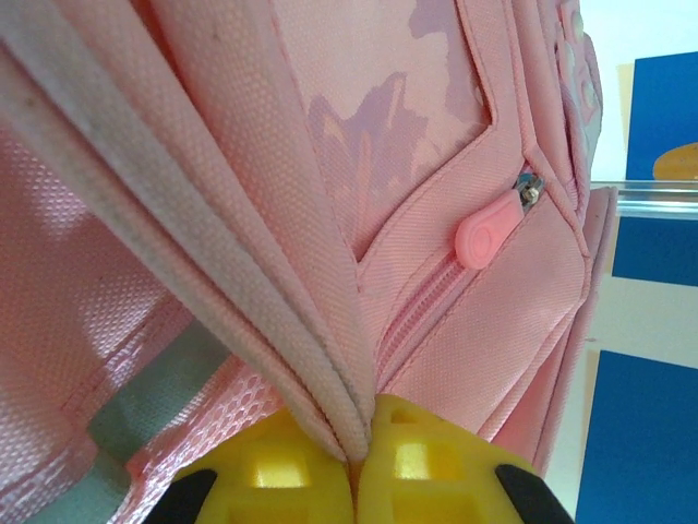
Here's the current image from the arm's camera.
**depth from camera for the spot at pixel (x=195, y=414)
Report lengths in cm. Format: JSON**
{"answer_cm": 8.7}

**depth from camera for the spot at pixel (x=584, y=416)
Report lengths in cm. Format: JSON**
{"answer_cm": 59.9}

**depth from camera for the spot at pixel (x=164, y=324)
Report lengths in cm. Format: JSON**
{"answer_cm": 8.2}

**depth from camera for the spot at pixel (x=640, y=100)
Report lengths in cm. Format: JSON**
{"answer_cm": 48.4}

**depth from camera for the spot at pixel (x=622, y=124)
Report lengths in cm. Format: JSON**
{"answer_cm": 52.9}

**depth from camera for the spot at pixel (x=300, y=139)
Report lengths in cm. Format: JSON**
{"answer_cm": 6.8}

